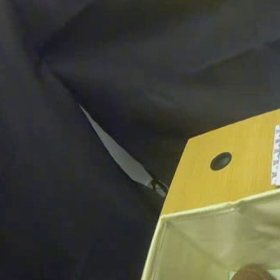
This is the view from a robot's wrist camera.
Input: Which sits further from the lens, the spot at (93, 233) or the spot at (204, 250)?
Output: the spot at (93, 233)
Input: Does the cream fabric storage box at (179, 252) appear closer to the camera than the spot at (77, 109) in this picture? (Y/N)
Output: Y
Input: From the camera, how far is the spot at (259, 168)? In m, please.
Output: ~0.530 m
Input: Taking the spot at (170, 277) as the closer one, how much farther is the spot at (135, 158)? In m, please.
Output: ~0.820 m
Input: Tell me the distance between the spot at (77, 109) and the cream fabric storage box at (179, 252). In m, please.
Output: ~0.778 m
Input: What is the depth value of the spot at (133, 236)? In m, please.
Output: ~0.953 m
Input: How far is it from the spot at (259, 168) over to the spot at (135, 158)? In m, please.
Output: ~0.627 m
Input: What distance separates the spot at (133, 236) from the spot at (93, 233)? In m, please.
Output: ~0.165 m
